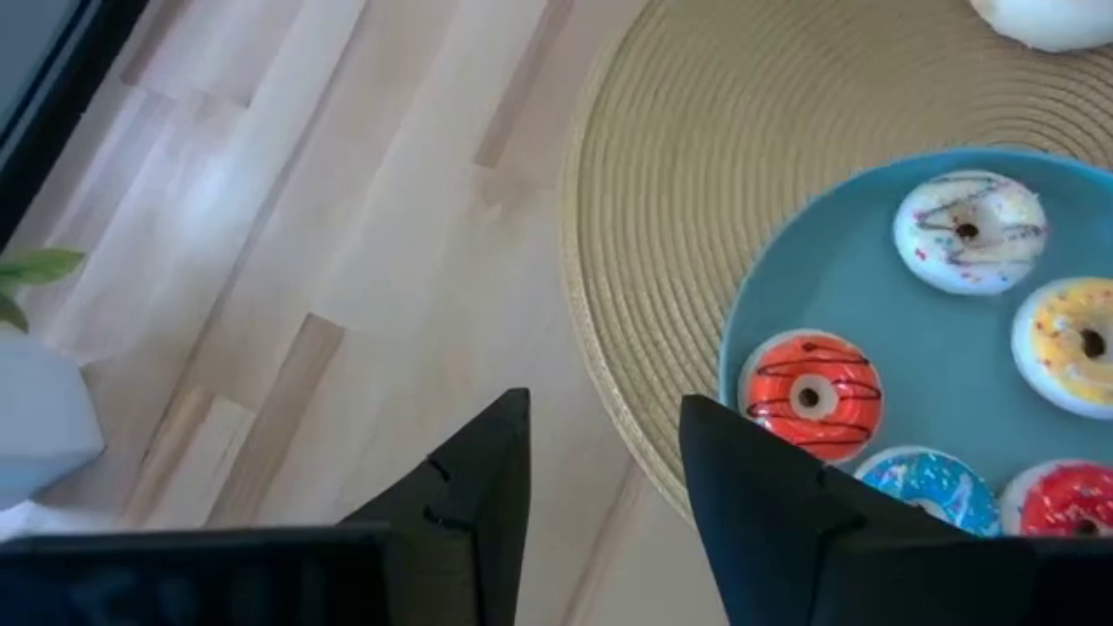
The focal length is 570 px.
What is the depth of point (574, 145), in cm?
26.0
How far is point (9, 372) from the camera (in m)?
0.234
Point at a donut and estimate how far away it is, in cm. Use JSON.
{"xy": [971, 223], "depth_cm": 20.7}
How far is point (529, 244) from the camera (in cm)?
25.5
